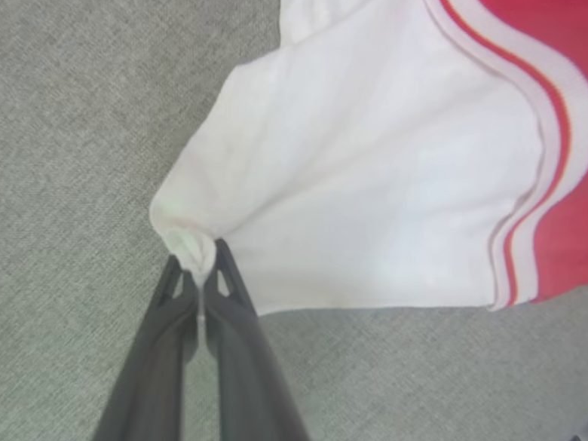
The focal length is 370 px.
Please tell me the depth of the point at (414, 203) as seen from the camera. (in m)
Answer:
0.136 m
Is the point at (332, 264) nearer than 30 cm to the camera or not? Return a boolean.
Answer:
true
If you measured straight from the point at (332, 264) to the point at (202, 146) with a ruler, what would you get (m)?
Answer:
0.062 m
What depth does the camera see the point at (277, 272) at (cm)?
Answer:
13.1 cm
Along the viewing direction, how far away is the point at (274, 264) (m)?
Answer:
0.130 m
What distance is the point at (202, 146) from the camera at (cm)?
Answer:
12.4 cm
